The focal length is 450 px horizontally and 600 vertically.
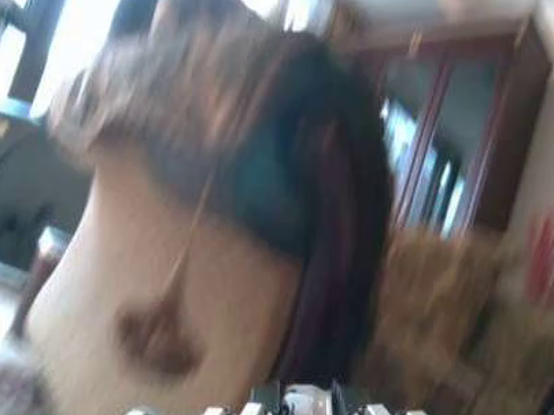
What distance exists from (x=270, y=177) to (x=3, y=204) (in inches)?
68.02

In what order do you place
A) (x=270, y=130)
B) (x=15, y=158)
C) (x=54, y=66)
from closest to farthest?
(x=270, y=130)
(x=15, y=158)
(x=54, y=66)

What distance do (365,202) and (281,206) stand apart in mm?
124

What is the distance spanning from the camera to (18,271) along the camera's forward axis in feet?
5.767

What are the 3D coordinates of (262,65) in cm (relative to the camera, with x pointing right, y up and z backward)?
(-1.4, 10.6, -45.4)

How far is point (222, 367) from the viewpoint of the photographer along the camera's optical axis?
22.71 inches

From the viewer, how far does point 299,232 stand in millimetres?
555

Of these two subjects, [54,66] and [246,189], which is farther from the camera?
[54,66]

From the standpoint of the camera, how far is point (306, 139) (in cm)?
50.9

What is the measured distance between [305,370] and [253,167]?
20.7 centimetres

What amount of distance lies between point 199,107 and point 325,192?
0.549 ft

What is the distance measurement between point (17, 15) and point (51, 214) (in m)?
1.212

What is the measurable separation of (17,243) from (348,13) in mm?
2824

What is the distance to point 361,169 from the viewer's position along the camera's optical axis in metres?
0.579

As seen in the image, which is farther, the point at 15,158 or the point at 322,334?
the point at 15,158

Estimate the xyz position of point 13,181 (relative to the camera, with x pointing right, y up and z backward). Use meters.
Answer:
(-1.085, 0.078, -1.855)

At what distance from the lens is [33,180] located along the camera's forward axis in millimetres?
1899

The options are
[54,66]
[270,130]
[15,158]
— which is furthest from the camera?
[54,66]

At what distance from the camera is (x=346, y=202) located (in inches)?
22.36

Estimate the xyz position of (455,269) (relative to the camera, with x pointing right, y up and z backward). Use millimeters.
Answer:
(462, -120, -1134)

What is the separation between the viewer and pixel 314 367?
1.857 ft

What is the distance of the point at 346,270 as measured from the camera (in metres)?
0.579
